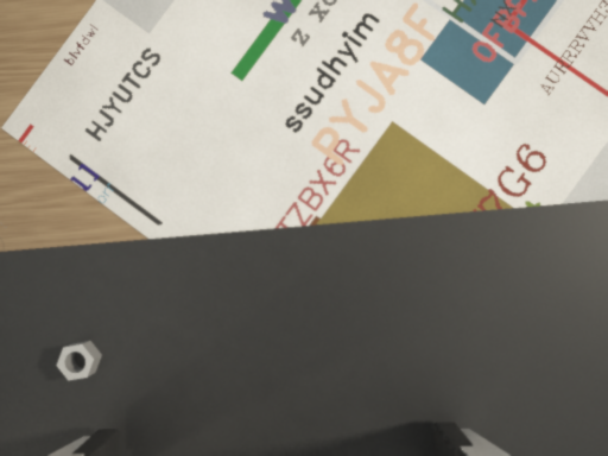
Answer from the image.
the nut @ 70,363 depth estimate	13 cm
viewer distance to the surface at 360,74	13 cm
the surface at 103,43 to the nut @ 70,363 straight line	10 cm
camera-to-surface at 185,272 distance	13 cm
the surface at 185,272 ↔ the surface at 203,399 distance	4 cm
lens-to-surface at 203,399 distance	13 cm
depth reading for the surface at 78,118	14 cm
